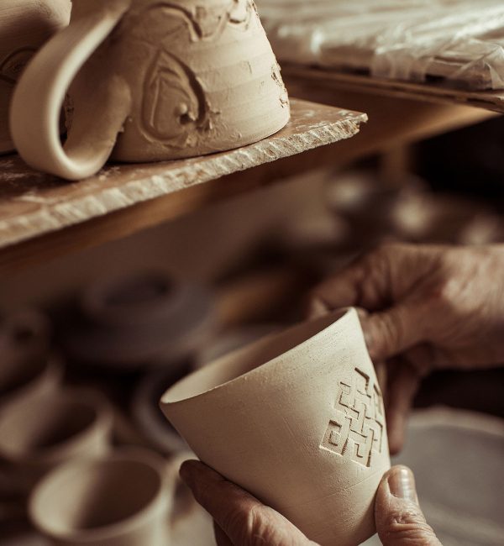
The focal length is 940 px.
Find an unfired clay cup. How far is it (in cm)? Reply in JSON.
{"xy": [294, 425], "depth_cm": 35.8}
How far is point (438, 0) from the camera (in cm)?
51.0
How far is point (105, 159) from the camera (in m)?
0.342
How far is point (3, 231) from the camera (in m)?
0.311
